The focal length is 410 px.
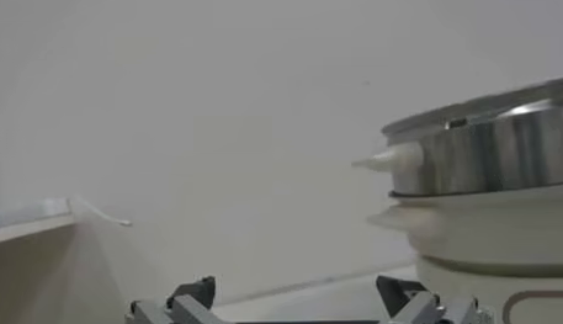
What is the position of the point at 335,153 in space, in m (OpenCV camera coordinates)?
(0.094, -0.014, 0.717)

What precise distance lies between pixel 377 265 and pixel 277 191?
21.8 centimetres

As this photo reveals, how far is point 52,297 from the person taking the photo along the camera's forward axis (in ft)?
2.455

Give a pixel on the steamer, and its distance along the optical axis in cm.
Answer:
[543,143], 29.7 cm

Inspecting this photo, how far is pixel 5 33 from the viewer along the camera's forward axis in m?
0.767

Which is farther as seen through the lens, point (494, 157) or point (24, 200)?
point (24, 200)

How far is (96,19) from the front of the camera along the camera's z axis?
0.755 metres

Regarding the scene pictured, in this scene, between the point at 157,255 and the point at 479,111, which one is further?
the point at 157,255

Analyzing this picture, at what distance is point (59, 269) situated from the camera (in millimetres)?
749

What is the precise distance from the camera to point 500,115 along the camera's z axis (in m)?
0.315

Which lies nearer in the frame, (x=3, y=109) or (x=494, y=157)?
(x=494, y=157)

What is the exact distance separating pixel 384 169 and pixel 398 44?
1.288ft

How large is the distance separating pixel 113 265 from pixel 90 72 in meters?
0.361

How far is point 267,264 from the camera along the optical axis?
720 mm

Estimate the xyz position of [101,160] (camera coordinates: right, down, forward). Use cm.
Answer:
(-33.4, -0.2, 74.7)

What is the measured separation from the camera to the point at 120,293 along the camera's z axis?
73.9cm

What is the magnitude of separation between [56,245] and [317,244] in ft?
1.619

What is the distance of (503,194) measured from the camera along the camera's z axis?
30.9 cm
